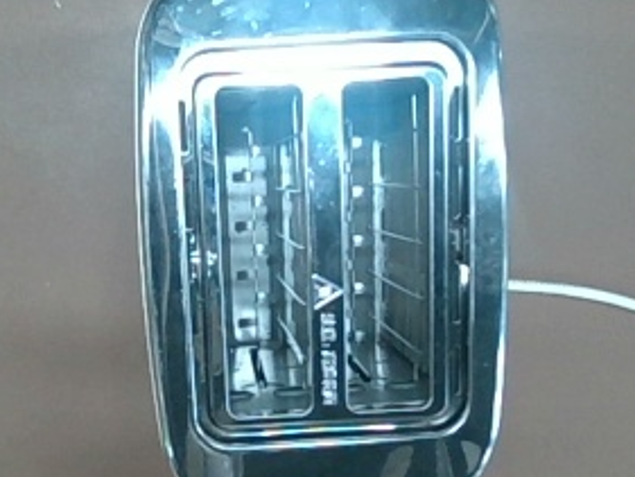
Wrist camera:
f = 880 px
Who's farther from the camera here, the toaster at 324,324 or the spot at pixel 611,374?
The spot at pixel 611,374
Estimate the depth separation of the spot at pixel 55,421 relative to the spot at pixel 419,446. [mm]
Roughly 155 mm
So how far away from us is the spot at pixel 401,252 in this picture in mm?
Roughly 427 mm
Work out how far the spot at pixel 168,238 is from the camera's viewpoint. [mm]
Roughly 366 mm
